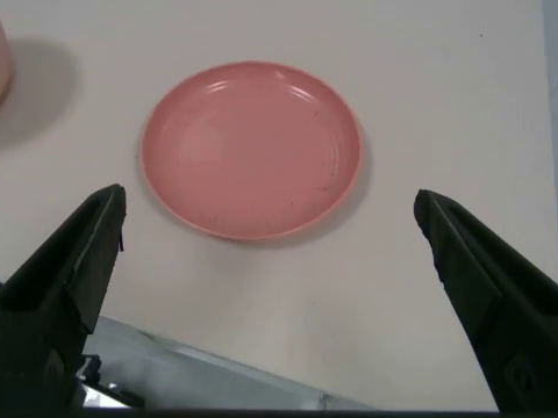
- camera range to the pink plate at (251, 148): 35.0 centimeters.
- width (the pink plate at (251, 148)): 18.4 centimeters.
